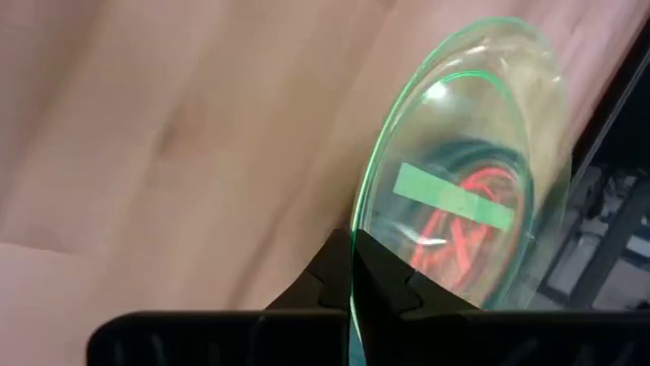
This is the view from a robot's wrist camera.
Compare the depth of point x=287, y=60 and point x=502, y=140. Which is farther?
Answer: Of point x=287, y=60 and point x=502, y=140, the more remote from the camera is point x=287, y=60.
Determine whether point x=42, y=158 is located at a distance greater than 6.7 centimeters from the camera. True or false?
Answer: true
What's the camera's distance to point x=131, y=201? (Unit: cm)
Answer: Measured from the camera, point x=131, y=201 is 17.3 centimeters away.
